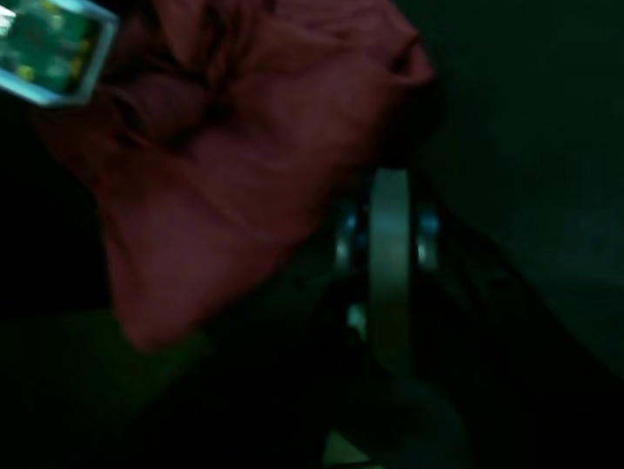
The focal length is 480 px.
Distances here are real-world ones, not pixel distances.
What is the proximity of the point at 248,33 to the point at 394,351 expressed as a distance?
153mm

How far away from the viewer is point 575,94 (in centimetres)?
16.3

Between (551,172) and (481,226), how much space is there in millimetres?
35

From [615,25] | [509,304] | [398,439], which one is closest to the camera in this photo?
[509,304]

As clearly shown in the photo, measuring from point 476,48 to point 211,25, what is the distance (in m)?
0.106

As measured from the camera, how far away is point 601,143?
0.159m

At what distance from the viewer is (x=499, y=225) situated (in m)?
0.184

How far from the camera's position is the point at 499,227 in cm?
18.4

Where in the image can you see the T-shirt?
[231, 158]

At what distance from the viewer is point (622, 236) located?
0.157 metres

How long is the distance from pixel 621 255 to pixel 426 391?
0.333 feet

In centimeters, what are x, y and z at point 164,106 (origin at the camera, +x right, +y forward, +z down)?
(-6.0, 21.5, -5.3)

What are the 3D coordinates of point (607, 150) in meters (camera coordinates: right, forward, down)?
(0.107, 0.158, -0.031)

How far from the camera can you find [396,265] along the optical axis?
90 mm

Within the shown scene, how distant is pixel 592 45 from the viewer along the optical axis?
0.521 feet

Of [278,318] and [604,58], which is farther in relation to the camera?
[604,58]

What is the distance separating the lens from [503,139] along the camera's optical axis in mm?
180

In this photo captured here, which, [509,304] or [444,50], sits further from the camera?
[444,50]
